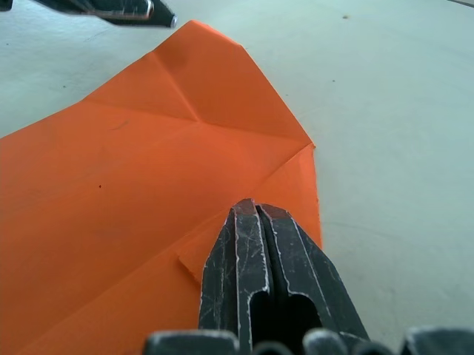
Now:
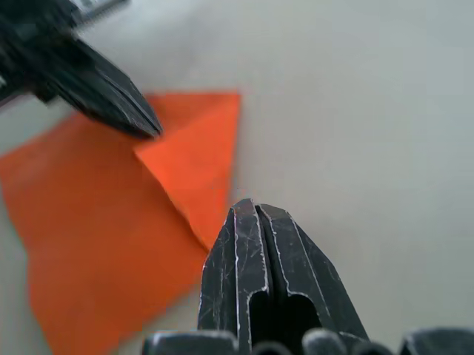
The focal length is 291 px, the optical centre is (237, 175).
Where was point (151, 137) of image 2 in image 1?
moved
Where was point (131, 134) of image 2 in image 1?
moved
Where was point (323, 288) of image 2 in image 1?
on the gripper
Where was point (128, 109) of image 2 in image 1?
moved
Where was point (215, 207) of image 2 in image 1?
hidden
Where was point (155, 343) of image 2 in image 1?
on the gripper
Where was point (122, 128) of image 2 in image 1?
moved
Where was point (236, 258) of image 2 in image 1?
on the gripper
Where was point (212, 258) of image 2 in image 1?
on the gripper
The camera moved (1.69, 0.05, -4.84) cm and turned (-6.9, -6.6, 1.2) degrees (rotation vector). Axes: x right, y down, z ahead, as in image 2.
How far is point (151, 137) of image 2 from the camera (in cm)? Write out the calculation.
Match in image 1: it moved, so can't triangulate
Estimated depth ≈ 15.5 cm
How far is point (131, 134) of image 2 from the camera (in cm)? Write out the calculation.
Match in image 1: it moved, so can't triangulate
Estimated depth ≈ 15.6 cm
